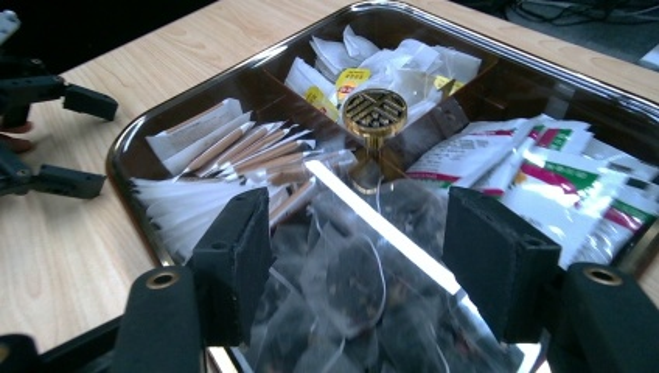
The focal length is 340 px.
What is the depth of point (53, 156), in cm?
30.3
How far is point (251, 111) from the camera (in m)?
0.251
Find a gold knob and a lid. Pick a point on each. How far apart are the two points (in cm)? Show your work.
Gold knob: at (375, 112), depth ≈ 16.9 cm
Lid: at (366, 263), depth ≈ 15.4 cm
Difference across the image ≈ 7.2 cm
Depth difference = 16.9 - 15.4 = 1.5 cm
Straight-line distance = √(difference across the image² + depth difference²) = √(7.2² + 1.5²) = 7.4 cm
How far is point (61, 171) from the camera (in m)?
0.241
